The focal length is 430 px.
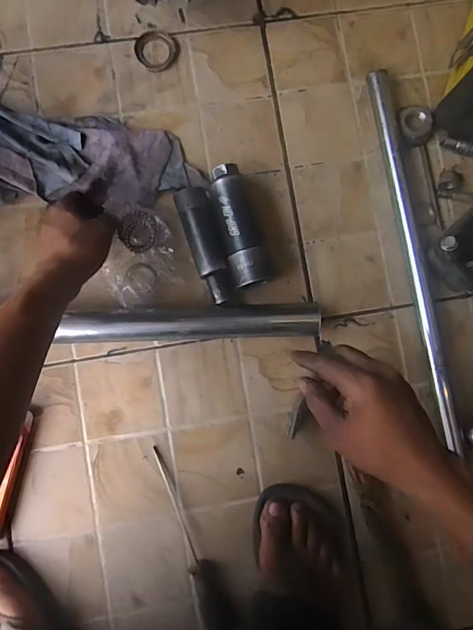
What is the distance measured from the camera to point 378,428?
0.331 meters

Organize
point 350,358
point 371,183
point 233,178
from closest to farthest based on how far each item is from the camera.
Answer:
1. point 350,358
2. point 233,178
3. point 371,183

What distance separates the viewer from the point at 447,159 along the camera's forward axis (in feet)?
1.861

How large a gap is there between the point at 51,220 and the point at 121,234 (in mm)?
110

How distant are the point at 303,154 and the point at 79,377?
40.1 centimetres

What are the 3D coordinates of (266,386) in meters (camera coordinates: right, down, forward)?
(0.038, 0.089, 0.538)

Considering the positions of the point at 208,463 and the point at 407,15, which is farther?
the point at 407,15

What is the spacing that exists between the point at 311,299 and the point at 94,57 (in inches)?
16.42

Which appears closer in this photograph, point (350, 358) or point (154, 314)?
point (350, 358)

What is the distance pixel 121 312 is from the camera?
50.5 cm

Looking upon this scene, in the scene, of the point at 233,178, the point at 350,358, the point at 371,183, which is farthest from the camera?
the point at 371,183

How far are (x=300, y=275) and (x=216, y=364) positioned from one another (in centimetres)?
15.4

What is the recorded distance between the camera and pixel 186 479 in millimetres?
524

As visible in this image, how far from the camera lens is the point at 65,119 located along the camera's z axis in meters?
0.541

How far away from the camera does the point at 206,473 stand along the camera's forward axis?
0.526m

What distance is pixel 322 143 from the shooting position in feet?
1.857

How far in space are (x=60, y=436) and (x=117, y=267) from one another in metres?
0.215

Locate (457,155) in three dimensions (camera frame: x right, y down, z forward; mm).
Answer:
(289, -209, 564)

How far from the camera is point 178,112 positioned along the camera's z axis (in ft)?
1.829

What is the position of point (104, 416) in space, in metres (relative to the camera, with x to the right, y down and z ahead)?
(-0.161, 0.124, 0.527)

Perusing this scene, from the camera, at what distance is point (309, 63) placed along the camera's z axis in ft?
1.864

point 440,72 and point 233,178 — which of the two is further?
point 440,72

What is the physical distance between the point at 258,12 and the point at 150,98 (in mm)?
186
